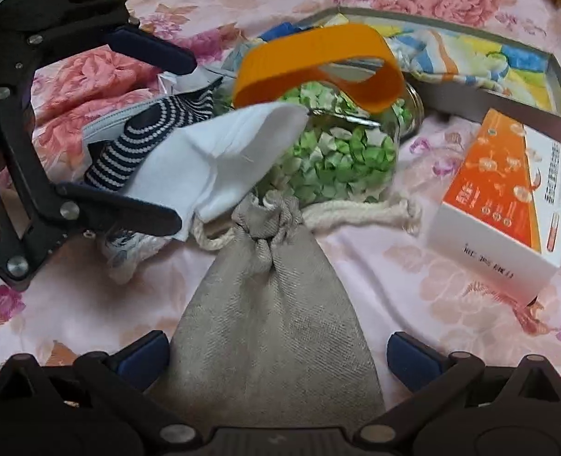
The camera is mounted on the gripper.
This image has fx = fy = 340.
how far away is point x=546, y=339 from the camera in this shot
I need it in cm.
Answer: 13.2 centimetres.
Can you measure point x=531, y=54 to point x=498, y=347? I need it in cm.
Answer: 45.7 centimetres.
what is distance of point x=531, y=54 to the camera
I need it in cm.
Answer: 34.4 centimetres.
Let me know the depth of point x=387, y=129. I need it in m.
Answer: 0.205 metres.
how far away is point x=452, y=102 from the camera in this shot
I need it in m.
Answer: 0.254 metres.
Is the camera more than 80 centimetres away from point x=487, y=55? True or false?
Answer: False.
